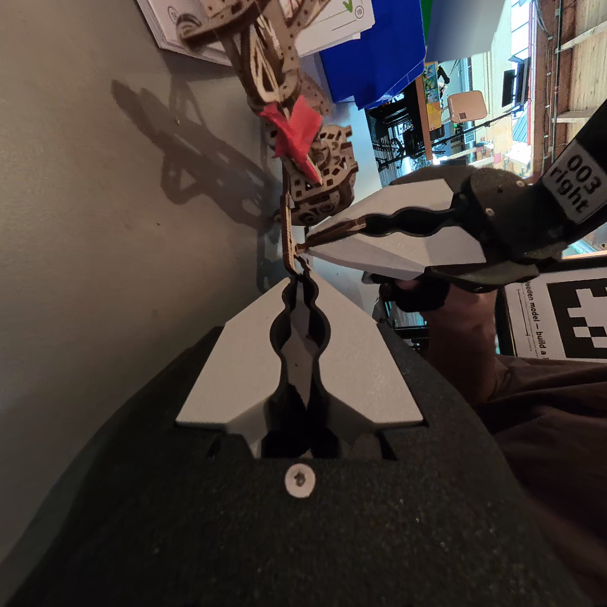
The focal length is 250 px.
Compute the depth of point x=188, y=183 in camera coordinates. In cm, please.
11.5 cm.
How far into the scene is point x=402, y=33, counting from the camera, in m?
0.249 m.
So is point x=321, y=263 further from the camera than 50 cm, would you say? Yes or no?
No.
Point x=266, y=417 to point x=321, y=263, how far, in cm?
17.5 cm.
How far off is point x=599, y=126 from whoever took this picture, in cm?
12.7 cm.
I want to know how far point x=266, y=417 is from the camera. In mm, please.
69 mm.
